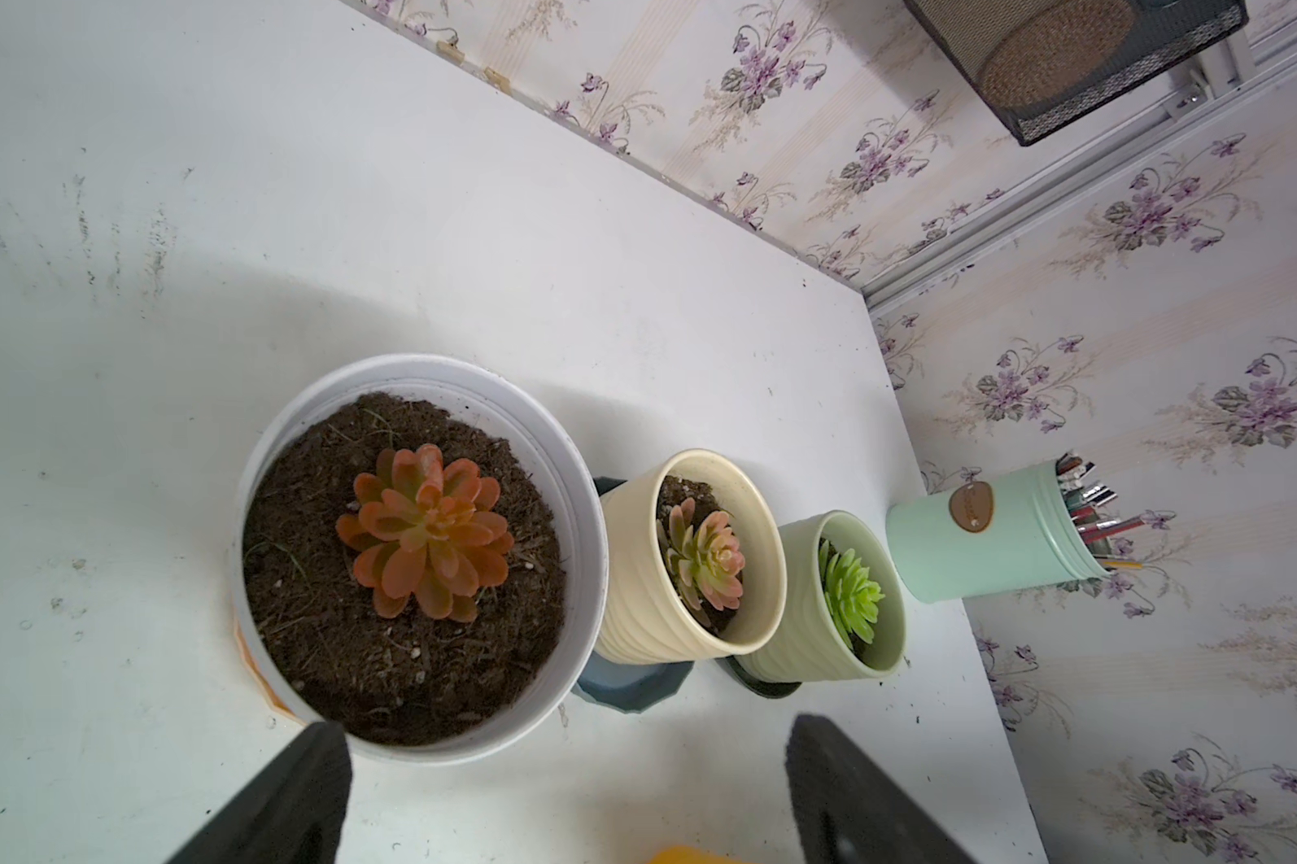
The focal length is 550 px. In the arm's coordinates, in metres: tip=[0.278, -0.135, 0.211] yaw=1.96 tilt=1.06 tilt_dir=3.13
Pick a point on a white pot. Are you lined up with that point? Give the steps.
White pot: at (410, 373)
Where the gripper would land if lowered vertically: (385, 738)
Offset right in the picture ≈ -0.010 m (measured in the arm's xy plane; from this camera angle, the point appears right of the landing spot)
Offset up in the picture ≈ 0.117 m
Picture right, in the arm's axes = (cos(yaw), sin(yaw)) = (cos(1.96), sin(1.96)) = (-0.379, 0.925)
Picture up, in the arm's axes = (-sin(yaw), cos(yaw)) = (-0.925, -0.379)
Move = offset right × picture right + offset up × picture up = -0.010 × (-0.379, 0.925) + 0.117 × (-0.925, -0.379) = (-0.104, -0.054) m
New position = tip + move = (0.278, -0.135) + (-0.104, -0.054) = (0.174, -0.189) m
Length of the move = √((-0.104)² + (-0.054)²) = 0.117 m
Lined up (within 0.02 m)? 0.117 ≥ 0.02, so no
